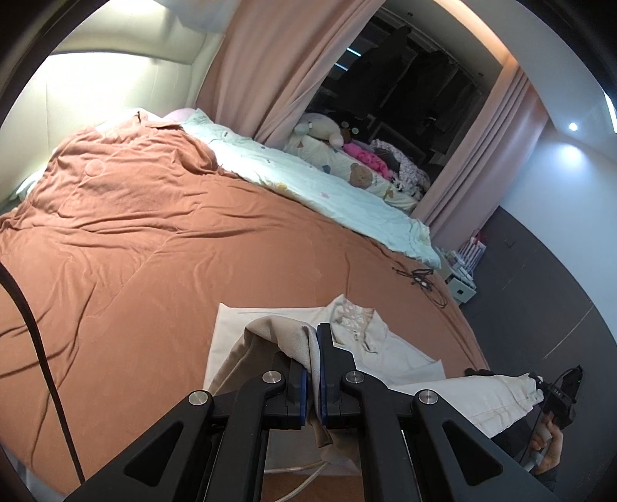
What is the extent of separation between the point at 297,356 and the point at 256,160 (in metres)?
1.10

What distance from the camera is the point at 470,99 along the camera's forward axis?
1.28m

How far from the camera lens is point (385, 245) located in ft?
3.59

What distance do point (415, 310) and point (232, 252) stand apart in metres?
0.66

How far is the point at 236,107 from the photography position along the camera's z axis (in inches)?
47.37

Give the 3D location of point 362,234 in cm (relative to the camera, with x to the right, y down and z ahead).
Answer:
(24.6, -14.8, 105.0)

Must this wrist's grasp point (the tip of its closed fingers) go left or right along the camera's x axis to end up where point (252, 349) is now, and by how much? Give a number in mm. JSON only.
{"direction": "left", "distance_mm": 29}

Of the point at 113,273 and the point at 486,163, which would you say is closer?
the point at 113,273

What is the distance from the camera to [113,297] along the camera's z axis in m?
0.31

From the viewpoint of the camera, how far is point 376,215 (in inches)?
50.02

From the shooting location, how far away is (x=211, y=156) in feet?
2.54

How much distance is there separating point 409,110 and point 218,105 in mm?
1604

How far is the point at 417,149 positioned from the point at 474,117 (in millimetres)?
851

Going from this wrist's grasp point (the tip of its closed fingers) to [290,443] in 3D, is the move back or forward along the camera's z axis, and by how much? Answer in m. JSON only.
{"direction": "forward", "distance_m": 0.158}

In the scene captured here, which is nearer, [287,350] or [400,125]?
[287,350]

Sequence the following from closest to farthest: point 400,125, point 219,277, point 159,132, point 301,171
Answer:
point 219,277, point 159,132, point 301,171, point 400,125

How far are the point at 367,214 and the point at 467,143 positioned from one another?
3.526 ft

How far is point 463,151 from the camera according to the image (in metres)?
1.33

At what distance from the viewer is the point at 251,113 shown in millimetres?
1238

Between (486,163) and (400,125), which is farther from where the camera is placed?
(400,125)

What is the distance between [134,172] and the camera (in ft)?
1.51

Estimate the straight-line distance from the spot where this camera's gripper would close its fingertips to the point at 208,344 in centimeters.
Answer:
30.5

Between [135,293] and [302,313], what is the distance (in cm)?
35.4

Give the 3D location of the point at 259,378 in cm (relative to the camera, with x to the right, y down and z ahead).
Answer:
(-1.8, 4.0, 7.8)

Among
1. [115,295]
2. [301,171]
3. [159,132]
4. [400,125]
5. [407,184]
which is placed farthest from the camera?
[400,125]

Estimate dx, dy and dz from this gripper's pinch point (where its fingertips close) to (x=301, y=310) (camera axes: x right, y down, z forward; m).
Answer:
(-0.016, 0.062, 0.402)

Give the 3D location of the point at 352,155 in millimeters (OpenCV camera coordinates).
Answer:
(339, -860, 1656)
